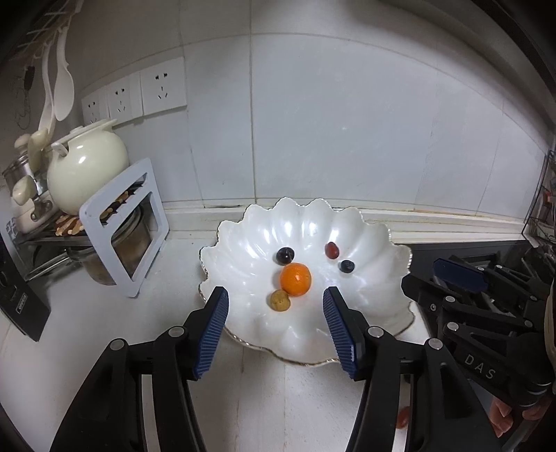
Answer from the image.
How far is pixel column 103, row 330 from where the picture was taken, in cm? Use a full sentence.
Looking through the camera, pixel column 103, row 330 is about 22.1 cm away.
Tell me if pixel column 169, row 172 is beyond 50 cm from the camera. Reply YES or NO.
NO
I need to know which of pixel column 220, row 396 and pixel column 158, row 292 is farther from the camera. Use a full sentence.
Comparing how far pixel column 220, row 396 and pixel column 158, row 292 are from the camera, the farther is pixel column 158, row 292.
Is pixel column 149, row 193 in excess of 10 cm from the lens? Reply YES or NO.
YES
distance from pixel column 149, row 193 to pixel column 169, row 172, in cm? Use a full sentence.
The distance separating pixel column 149, row 193 and pixel column 169, row 172 is roughly 5.8 cm.
